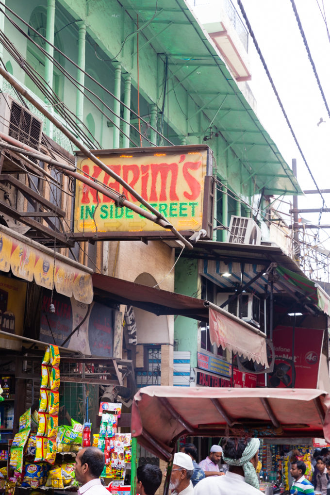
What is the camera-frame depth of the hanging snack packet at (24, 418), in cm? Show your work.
Edges: (29, 408), (29, 429)
Real size across the view ≈ 23.4 cm
Size in the image = 429 - 408 = 21 px
Focal length ≈ 640 px
Distance from the camera = focal length * real size / size in the image = 640 * 23.4 / 21 = 713.1 cm
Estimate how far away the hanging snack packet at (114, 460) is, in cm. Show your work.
Edges: (115, 451), (113, 467)
Real size across the view ≈ 18.9 cm
Size in the image = sqrt((115 - 113)^2 + (467 - 451)^2) = 16 px
Distance from the camera = focal length * real size / size in the image = 640 * 18.9 / 16 = 756.0 cm
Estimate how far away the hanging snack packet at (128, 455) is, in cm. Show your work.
Edges: (127, 446), (127, 463)
Real size across the view ≈ 20.0 cm
Size in the image = 463 - 446 = 17 px
Distance from the camera = focal length * real size / size in the image = 640 * 20.0 / 17 = 752.9 cm
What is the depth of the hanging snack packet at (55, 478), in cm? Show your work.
Edges: (56, 465), (56, 488)
Real size across the view ≈ 25.1 cm
Size in the image = 488 - 465 = 23 px
Distance from the camera = focal length * real size / size in the image = 640 * 25.1 / 23 = 698.4 cm
